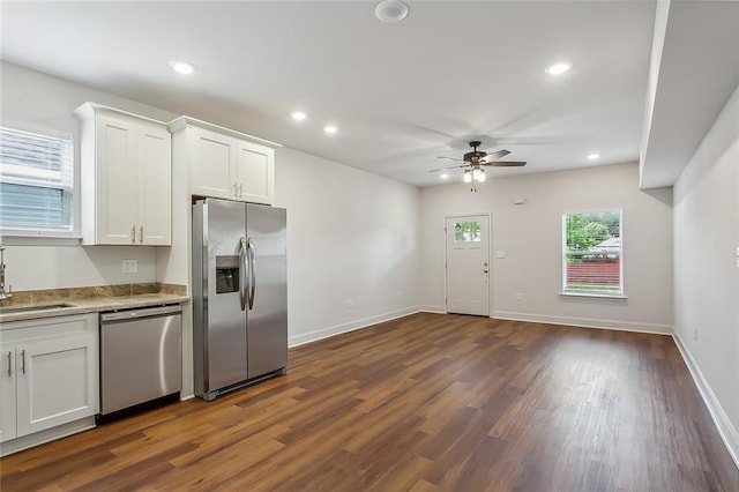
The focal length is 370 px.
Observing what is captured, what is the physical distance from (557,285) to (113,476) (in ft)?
21.9

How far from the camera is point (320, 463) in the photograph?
2.37 m

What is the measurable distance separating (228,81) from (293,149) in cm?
211

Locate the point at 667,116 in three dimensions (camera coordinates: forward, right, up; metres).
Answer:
(2.81, 2.25, 0.98)

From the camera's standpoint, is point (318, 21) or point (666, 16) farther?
point (318, 21)

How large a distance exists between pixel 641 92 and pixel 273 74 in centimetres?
331

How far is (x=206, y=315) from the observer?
3.42 metres

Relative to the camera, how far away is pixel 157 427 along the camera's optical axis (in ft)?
9.43

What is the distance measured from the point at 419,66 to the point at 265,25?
121 centimetres

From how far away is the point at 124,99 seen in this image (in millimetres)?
3562

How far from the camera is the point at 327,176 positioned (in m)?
5.91

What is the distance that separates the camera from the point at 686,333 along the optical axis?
4.55 meters

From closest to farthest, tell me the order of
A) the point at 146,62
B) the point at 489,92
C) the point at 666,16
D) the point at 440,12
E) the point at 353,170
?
the point at 666,16
the point at 440,12
the point at 146,62
the point at 489,92
the point at 353,170

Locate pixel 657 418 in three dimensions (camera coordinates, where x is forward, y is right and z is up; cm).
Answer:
(297, 230, -138)

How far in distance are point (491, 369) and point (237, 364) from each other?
2.74 m

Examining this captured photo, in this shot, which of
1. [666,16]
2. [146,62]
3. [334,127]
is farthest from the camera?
[334,127]

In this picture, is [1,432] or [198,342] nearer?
[1,432]

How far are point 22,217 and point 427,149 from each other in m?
4.46

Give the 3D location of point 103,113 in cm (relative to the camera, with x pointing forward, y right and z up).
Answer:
(316, -225, 112)

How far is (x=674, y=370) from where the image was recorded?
13.5 feet

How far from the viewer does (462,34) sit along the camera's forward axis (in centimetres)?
253

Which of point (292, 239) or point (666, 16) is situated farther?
point (292, 239)

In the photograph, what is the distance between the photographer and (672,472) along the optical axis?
2258 mm
